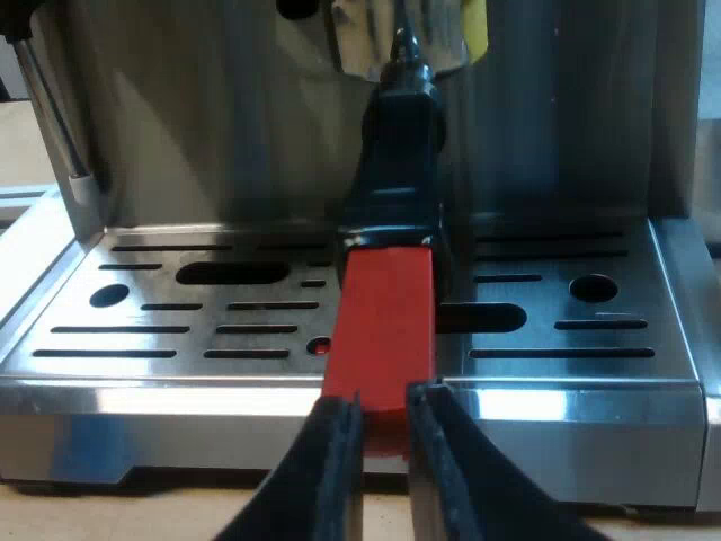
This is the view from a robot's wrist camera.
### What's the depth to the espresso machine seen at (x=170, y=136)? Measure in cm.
34.2 centimeters

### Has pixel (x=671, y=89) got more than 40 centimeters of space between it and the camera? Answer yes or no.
no

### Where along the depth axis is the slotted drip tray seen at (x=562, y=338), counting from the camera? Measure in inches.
10.4 inches

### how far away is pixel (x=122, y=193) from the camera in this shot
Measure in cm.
36.4 centimeters

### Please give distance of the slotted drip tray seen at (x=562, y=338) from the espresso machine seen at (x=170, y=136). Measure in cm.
21.1 centimeters

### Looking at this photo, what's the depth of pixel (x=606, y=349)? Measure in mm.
257 millimeters

